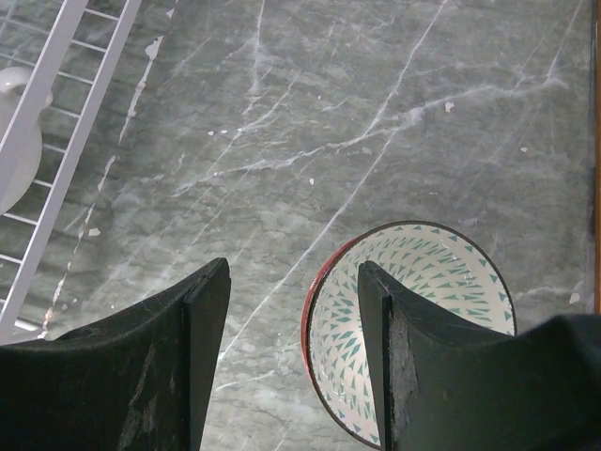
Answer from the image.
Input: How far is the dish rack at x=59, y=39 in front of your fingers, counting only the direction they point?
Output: The axial distance from the jaws to the dish rack is 12.6 cm.
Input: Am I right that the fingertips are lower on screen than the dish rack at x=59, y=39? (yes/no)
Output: Yes.
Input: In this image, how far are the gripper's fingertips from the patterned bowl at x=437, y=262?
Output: Distance from the fingertips to the patterned bowl: 10.2 cm.
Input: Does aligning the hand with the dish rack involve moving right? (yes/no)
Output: No.
